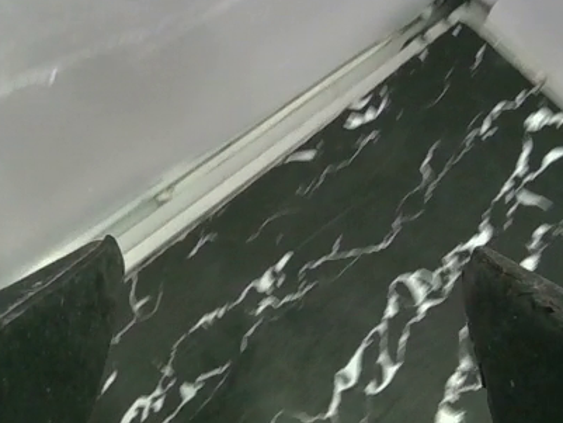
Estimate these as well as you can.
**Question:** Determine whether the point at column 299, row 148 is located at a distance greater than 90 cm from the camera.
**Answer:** No.

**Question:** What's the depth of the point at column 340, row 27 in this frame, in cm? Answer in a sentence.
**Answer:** In this image, the depth of the point at column 340, row 27 is roughly 36.7 cm.

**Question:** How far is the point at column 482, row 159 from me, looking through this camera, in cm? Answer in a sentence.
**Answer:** From the viewpoint of this photo, the point at column 482, row 159 is 39.9 cm away.

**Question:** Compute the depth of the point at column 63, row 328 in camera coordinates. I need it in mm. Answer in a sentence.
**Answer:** The point at column 63, row 328 has a depth from the camera of 117 mm.

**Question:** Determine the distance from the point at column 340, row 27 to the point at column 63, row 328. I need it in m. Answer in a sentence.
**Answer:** The vector from the point at column 340, row 27 to the point at column 63, row 328 has a length of 0.295 m.

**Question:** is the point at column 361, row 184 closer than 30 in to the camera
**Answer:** Yes.

